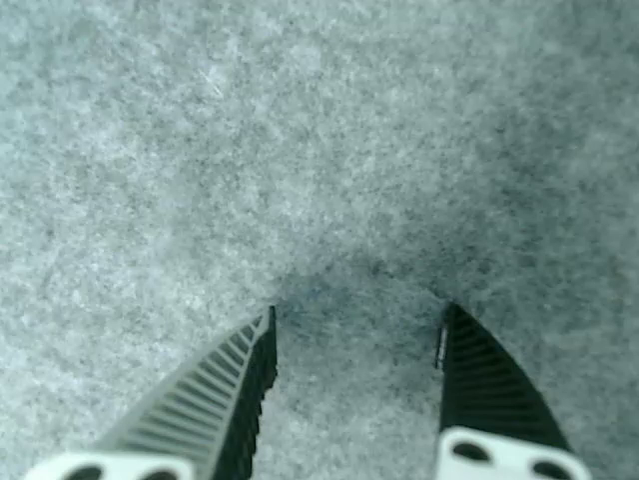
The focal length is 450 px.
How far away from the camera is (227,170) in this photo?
114 millimetres

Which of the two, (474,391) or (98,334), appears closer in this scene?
(474,391)

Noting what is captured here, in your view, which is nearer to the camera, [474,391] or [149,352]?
[474,391]

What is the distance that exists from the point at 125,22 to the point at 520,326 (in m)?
0.12

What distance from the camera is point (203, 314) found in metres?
0.12

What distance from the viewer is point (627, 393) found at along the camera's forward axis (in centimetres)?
12.3

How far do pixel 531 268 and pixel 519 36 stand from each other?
56 millimetres

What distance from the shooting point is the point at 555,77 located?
0.343 ft

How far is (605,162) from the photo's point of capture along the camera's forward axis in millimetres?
108

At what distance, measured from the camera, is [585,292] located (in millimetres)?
117

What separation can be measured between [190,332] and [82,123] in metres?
0.06

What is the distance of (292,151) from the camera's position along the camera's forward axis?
0.368ft

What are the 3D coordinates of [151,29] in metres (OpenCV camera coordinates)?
(-0.037, -0.048, 0.107)

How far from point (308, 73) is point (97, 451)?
0.286 feet

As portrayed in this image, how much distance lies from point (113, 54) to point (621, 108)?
120 millimetres

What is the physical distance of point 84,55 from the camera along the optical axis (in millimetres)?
109

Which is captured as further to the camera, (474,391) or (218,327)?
(218,327)

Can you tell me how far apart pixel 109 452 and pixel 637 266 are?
12.4 centimetres

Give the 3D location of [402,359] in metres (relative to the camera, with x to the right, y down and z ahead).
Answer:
(0.026, 0.034, 0.125)

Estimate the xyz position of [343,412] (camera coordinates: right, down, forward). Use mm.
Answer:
(10, 51, 130)

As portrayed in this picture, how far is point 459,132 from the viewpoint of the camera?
109mm
